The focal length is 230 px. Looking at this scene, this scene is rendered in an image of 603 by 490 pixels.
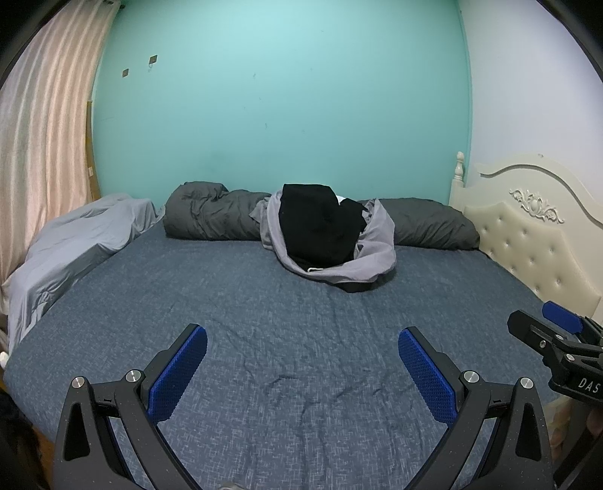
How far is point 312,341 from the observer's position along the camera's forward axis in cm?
56.8

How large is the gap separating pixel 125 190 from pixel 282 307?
158.7 centimetres

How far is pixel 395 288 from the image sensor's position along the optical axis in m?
0.807

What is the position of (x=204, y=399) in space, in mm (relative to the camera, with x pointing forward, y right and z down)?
(382, -204, 292)

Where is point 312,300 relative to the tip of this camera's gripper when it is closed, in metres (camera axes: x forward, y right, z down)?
(0.592, 0.029, 0.101)

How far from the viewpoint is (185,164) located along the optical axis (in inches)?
50.84

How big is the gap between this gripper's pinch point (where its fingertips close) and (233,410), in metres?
0.387

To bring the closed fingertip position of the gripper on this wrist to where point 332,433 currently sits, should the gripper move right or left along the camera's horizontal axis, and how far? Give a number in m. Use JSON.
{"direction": "right", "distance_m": 0.055}

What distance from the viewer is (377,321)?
2.118ft

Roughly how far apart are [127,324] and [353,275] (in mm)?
742

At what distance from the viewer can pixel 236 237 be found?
1075 millimetres

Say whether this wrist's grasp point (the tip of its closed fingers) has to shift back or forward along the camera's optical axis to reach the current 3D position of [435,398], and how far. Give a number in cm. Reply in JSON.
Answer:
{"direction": "back", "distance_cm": 6.3}

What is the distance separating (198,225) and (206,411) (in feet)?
2.869

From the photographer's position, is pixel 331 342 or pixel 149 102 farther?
pixel 149 102

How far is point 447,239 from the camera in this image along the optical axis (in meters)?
1.077

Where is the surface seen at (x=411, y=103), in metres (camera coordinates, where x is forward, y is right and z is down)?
(1.123, 0.690, -0.985)

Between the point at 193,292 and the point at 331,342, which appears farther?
the point at 193,292

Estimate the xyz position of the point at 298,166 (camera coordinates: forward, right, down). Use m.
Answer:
(1.326, -0.032, -0.554)

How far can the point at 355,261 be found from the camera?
837 mm

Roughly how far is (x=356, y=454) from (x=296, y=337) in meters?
0.336

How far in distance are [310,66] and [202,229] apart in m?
1.147

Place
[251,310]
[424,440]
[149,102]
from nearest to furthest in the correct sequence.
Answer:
[424,440]
[251,310]
[149,102]

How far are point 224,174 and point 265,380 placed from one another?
1.254 m

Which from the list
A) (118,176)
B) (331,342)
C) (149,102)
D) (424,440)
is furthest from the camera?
(118,176)

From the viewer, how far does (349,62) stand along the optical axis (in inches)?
40.47

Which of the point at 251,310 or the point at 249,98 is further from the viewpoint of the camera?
the point at 249,98

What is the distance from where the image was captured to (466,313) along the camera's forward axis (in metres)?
0.656
